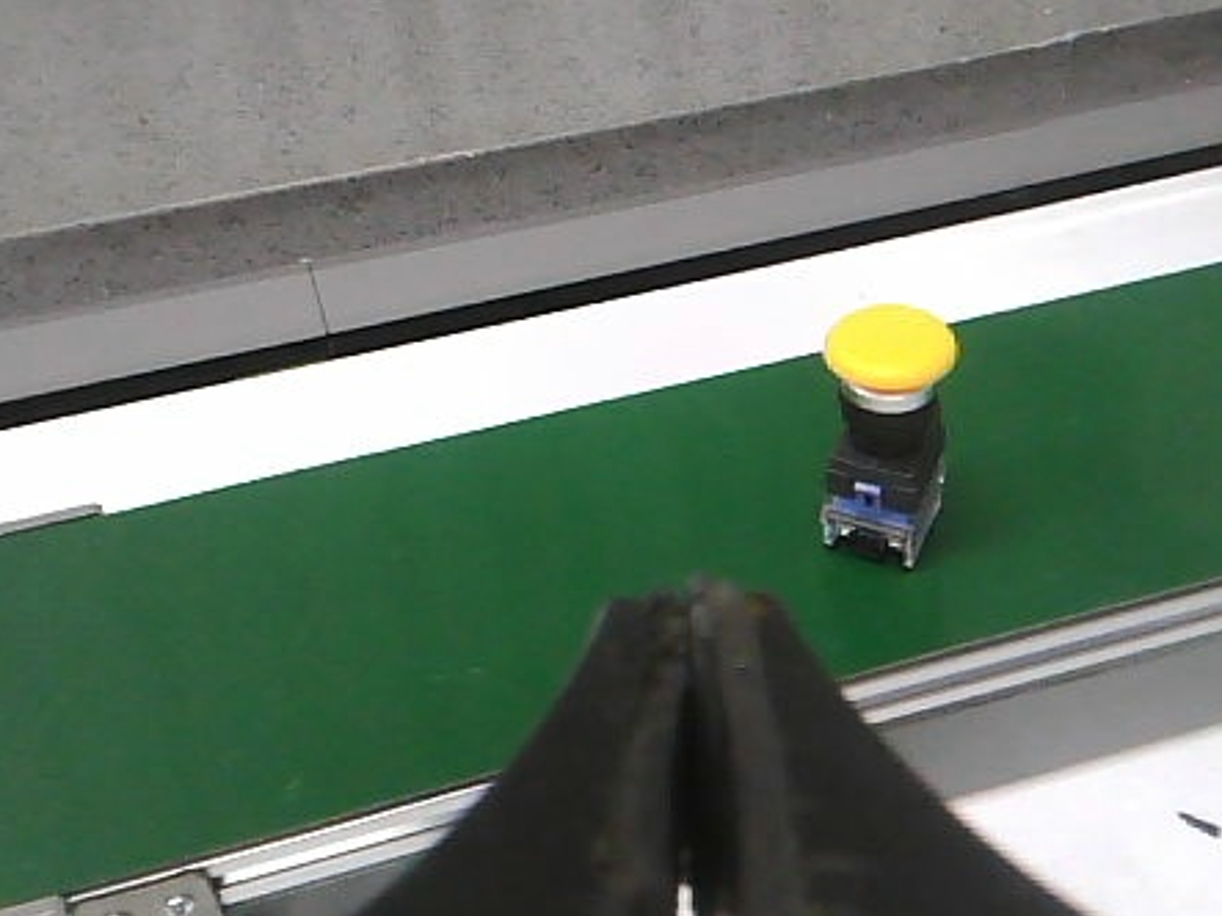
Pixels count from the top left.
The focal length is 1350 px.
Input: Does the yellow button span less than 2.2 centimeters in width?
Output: No.
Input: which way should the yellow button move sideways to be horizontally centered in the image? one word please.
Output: left
